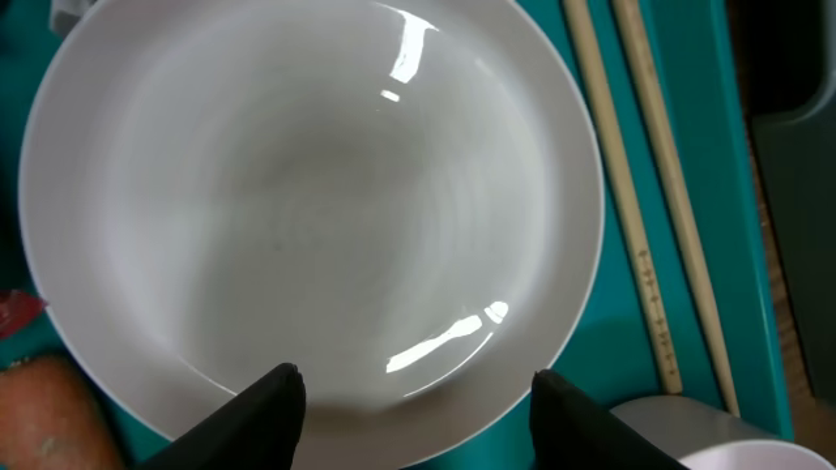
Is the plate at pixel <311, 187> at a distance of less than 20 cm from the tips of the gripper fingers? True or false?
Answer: True
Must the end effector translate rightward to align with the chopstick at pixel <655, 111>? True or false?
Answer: True
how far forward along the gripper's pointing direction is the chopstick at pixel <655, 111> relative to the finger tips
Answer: 9.5 cm
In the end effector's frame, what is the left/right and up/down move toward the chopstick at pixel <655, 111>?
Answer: 9.1 cm to the right, 4.4 cm up
